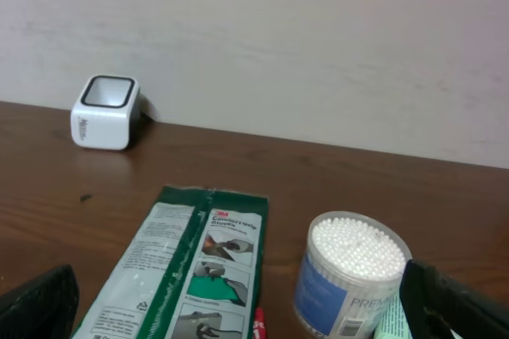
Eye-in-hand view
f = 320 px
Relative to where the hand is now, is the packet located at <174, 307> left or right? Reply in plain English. I'm going with left.
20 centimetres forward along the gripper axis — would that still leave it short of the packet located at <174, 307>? no
